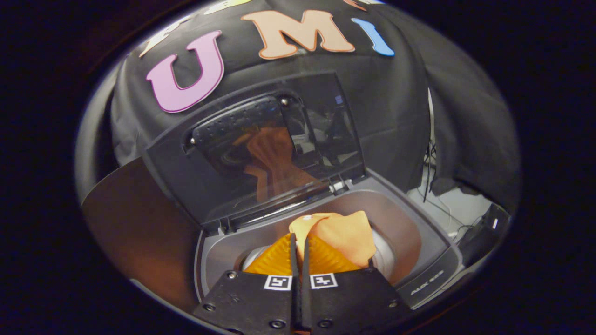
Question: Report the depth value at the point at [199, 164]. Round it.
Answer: 13 inches

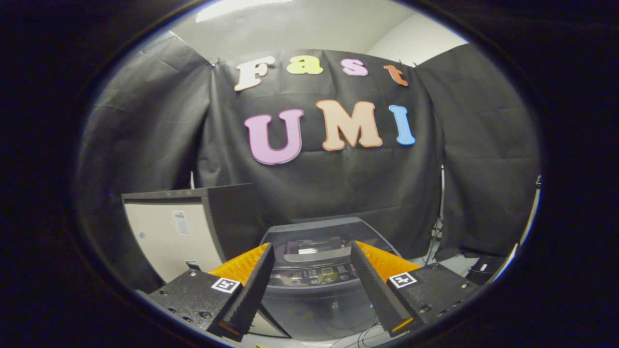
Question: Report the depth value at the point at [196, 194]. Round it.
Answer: 9 inches

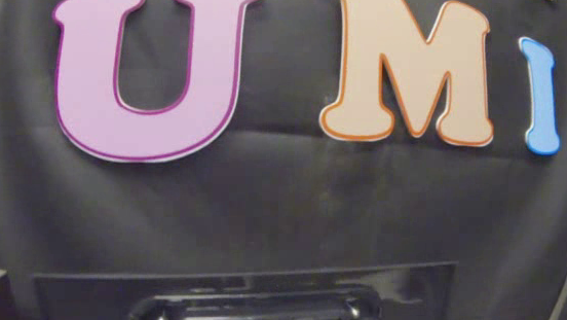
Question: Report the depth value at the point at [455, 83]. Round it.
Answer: 18 inches

